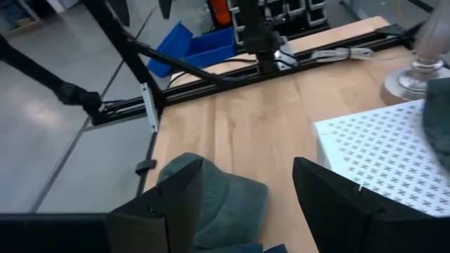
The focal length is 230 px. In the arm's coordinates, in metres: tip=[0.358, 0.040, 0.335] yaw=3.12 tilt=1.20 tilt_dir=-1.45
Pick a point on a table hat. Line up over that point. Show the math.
Table hat: pixel (211, 197)
Going straight down, the gripper lands: below the picture
Error right in the picture: about -0.130 m
Error up in the picture: about 0.145 m
Picture right, in the arm's axes = (cos(yaw), sin(yaw)) = (cos(3.12), sin(3.12)) = (-1.000, 0.022)
Picture up, in the arm's axes = (-sin(yaw), cos(yaw)) = (-0.022, -1.000)
Move = error right * picture right + error up * picture up = -0.130 * (-1.000, 0.022) + 0.145 * (-0.022, -1.000) = (0.127, -0.148) m
Target = tip + move = (0.358, 0.040) + (0.127, -0.148) = (0.485, -0.108) m
Length of the move = sqrt(0.127^2 + (-0.148)^2) = 0.195 m
Lined up before the move (within 0.02 m)? 0.195 >= 0.02, so no
